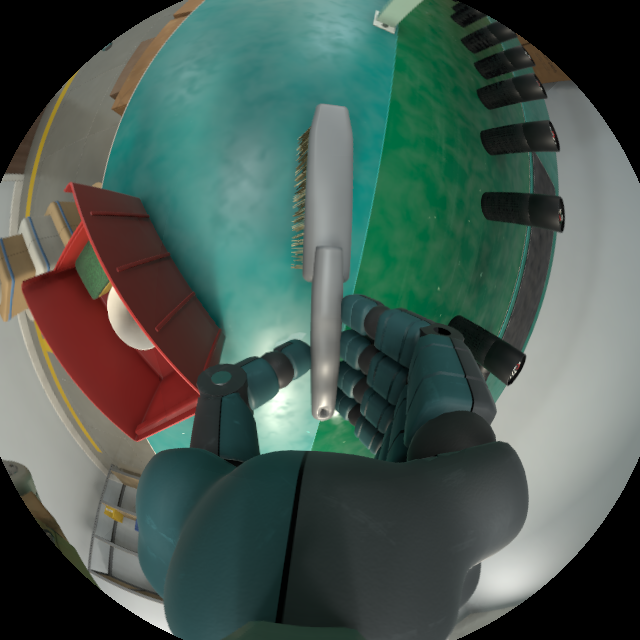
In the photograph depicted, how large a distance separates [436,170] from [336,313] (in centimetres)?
30.0

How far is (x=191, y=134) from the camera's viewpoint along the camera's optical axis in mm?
147

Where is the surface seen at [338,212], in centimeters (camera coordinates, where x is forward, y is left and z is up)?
(13.6, -1.3, 7.7)

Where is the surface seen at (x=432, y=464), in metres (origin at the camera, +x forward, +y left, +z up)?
(0.031, -0.023, -0.029)

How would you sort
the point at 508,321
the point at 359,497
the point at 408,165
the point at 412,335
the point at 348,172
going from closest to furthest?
the point at 359,497 < the point at 412,335 < the point at 348,172 < the point at 408,165 < the point at 508,321

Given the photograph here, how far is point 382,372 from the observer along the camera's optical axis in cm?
11.8

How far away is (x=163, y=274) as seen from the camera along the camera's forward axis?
17.1cm

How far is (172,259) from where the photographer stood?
205 mm

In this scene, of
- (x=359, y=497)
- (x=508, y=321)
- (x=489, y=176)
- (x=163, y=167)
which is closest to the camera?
(x=359, y=497)

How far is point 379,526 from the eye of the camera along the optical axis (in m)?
0.016

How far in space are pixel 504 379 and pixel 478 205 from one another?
0.313 meters

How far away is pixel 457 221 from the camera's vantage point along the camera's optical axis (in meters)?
0.278

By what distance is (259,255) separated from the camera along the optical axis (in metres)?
0.233

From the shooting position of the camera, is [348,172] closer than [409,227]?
Yes

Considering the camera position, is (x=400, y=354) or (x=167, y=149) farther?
(x=167, y=149)

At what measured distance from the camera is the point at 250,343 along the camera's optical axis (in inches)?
10.81

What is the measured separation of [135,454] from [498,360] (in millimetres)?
2725

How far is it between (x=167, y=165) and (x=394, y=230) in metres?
0.313

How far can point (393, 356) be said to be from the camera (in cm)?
10.9

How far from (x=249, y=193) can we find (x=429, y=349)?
23.6cm

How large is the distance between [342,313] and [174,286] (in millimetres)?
178

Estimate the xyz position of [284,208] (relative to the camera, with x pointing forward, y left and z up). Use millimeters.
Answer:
(218, 41, 130)

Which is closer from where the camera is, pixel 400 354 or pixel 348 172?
pixel 400 354
